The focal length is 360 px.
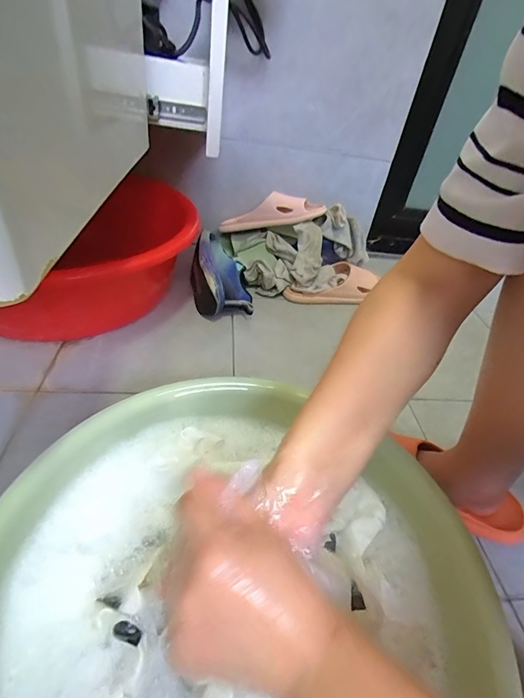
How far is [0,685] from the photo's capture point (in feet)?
0.770

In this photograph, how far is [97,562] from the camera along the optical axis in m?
0.300

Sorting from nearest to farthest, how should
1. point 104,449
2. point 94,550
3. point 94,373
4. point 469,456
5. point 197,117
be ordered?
point 94,550 → point 104,449 → point 469,456 → point 197,117 → point 94,373

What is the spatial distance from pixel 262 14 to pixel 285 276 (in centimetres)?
48.8

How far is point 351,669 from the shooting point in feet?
0.554

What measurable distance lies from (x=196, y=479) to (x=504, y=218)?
338 mm

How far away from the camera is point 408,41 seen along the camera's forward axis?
772 mm

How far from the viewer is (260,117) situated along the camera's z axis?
80.9 cm

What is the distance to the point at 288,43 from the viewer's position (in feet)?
2.398

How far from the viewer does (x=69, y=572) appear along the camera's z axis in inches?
11.44

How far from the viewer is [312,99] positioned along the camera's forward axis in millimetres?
815

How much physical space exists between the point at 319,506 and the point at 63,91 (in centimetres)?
64.3

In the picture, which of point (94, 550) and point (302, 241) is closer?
point (94, 550)

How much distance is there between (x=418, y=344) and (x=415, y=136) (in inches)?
34.88

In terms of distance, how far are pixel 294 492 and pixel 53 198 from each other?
0.769 m

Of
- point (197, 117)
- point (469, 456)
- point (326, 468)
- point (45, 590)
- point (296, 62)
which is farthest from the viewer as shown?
point (296, 62)

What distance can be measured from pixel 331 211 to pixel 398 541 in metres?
0.713

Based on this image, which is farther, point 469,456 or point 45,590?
point 469,456

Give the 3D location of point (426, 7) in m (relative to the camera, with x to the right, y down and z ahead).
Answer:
(0.336, -0.700, 0.741)

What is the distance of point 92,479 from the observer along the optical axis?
34.6 cm

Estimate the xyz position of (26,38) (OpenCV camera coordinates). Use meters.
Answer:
(-0.243, -0.319, 0.372)

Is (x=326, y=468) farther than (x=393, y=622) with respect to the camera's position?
No

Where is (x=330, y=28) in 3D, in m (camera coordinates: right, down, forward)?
(0.140, -0.658, 0.743)
